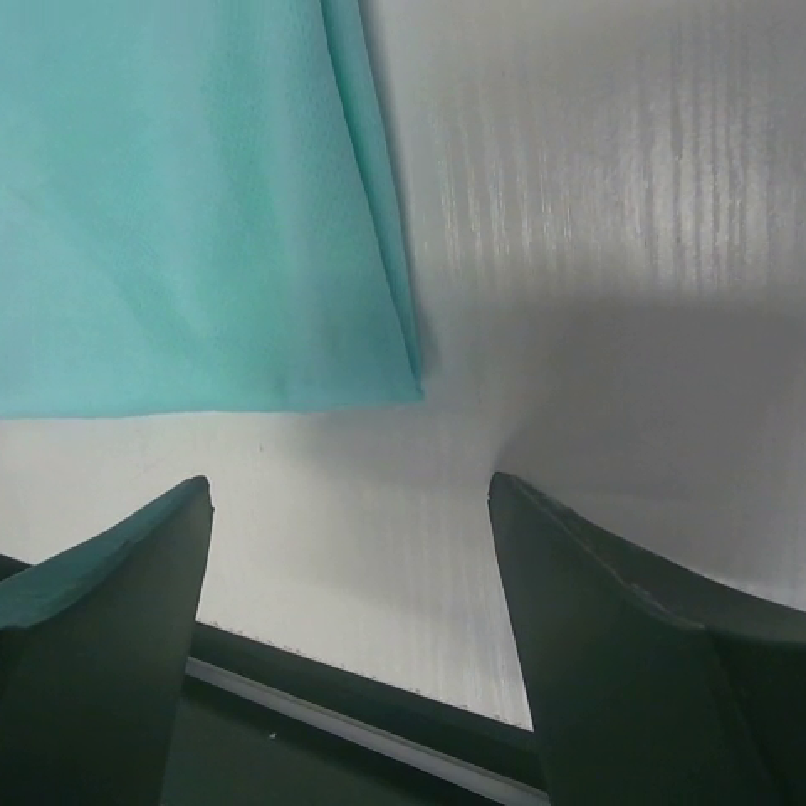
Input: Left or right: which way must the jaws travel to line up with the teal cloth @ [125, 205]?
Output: left
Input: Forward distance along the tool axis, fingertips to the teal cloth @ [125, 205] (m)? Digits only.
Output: 0.082
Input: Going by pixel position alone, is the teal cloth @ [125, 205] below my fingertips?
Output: no
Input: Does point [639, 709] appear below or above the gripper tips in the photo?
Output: below
